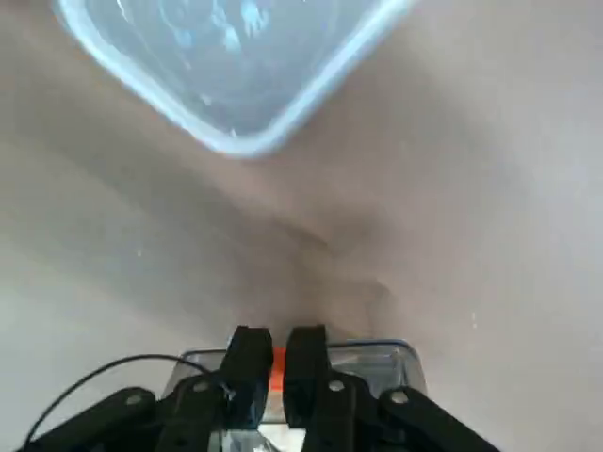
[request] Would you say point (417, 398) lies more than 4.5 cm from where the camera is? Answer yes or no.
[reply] Yes.
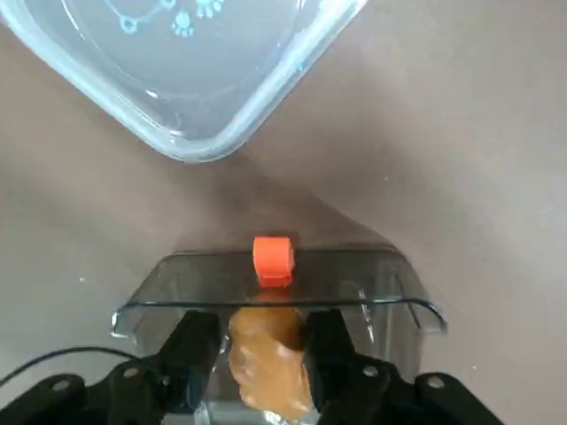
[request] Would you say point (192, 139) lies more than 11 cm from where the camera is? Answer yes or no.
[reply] Yes.
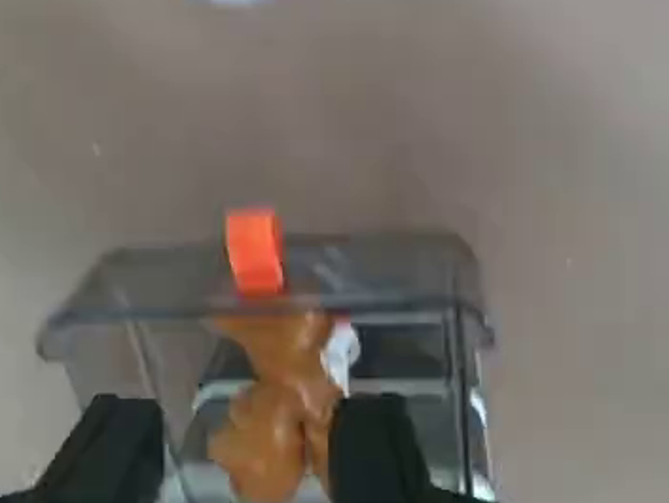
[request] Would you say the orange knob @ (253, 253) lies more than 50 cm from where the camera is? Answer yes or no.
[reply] No.
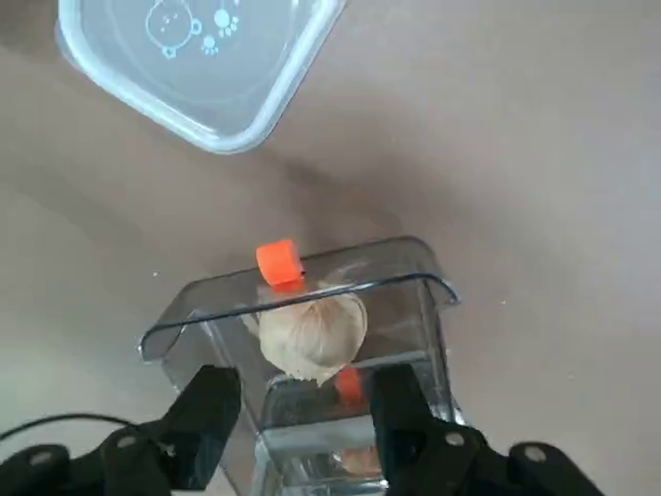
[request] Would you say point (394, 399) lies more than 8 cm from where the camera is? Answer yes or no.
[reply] Yes.
